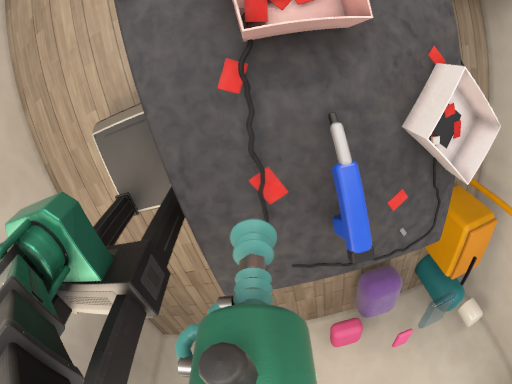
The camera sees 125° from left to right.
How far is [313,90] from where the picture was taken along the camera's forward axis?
0.481 m

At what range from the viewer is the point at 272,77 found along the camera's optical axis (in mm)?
466

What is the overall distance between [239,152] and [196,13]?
34.1 centimetres

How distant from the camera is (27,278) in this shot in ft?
0.730

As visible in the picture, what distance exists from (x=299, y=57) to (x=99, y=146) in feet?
3.380

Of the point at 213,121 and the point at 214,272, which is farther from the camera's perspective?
the point at 214,272

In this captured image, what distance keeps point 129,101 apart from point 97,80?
264mm

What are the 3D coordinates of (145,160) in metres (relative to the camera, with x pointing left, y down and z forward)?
(0.529, -0.151, 1.029)

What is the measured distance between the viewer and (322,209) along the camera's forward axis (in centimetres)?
63.1

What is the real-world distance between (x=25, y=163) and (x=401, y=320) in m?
3.497

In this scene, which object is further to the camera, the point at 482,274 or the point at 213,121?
the point at 482,274

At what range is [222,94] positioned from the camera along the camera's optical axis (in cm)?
48.0

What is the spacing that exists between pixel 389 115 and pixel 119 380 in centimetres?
89.9

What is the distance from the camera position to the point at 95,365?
31.2 cm

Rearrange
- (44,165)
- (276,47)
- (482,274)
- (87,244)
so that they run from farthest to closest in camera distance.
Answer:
(482,274)
(44,165)
(87,244)
(276,47)

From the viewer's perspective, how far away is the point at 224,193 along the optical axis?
0.597 metres

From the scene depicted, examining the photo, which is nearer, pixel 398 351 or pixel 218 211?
pixel 218 211

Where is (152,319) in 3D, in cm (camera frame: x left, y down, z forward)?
(112.8, 138.9, 211.7)

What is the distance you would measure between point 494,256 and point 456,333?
2.729 feet

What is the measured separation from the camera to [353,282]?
1.891 m

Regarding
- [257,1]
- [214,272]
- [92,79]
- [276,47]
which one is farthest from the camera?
[92,79]

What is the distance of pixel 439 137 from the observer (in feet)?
1.670

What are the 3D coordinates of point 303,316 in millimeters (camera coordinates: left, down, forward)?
(-482, 1263, 2112)
